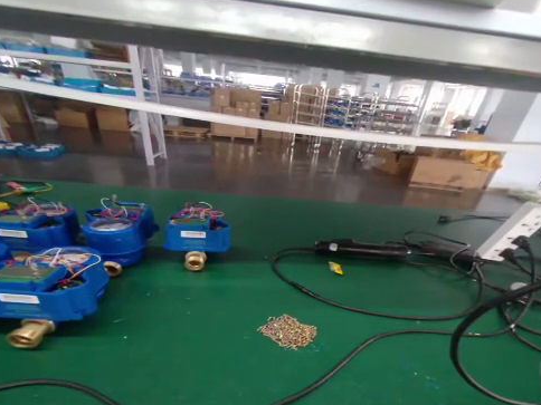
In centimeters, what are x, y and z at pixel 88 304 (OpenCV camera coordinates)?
(-23.0, 16.9, 43.0)

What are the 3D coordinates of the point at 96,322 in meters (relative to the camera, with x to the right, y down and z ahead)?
(-0.249, 0.226, 0.478)

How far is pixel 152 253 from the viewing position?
2.467 feet

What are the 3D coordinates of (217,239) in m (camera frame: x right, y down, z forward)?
(-0.097, 0.093, 0.651)

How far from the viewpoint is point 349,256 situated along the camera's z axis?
0.760m

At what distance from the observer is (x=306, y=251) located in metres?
0.736

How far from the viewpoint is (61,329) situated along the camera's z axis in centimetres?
46.1

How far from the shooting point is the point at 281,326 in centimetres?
46.5

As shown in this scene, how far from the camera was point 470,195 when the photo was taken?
5.762 m

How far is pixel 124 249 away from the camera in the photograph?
0.615 metres

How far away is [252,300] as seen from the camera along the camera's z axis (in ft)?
1.793

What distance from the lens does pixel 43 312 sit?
16.14 inches
